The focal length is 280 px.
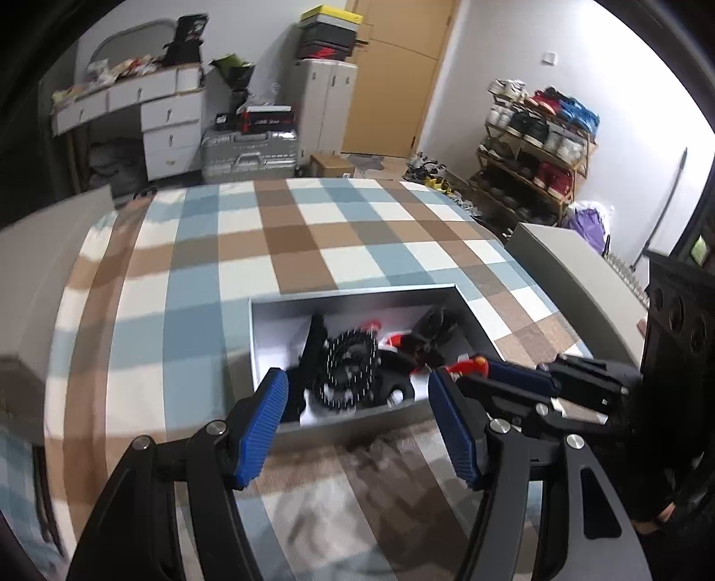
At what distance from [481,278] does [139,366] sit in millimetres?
437

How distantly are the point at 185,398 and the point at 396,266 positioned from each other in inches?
11.23

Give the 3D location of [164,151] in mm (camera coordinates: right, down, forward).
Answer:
(-1036, -823, 1025)

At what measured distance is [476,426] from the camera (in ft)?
0.246

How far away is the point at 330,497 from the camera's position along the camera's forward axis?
0.159 m

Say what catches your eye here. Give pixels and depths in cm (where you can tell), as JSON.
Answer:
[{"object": "grey open box", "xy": [352, 293], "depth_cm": 21.2}, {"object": "black bead bracelet", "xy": [351, 364]}]

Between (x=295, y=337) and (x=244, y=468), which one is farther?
(x=295, y=337)

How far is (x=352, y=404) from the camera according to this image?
0.191m

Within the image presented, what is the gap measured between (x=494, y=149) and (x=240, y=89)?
1.559 m

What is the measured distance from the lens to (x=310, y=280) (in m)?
0.302

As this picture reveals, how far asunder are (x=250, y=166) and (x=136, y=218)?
97.1 centimetres

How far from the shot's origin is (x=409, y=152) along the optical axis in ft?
7.142

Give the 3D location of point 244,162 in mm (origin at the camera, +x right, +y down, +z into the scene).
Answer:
(-541, -680, 1096)

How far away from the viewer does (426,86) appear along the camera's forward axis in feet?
5.569

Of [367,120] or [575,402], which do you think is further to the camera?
[367,120]

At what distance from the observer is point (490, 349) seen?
20.5 cm

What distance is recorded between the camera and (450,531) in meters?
0.149

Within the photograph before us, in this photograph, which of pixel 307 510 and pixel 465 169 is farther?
pixel 465 169
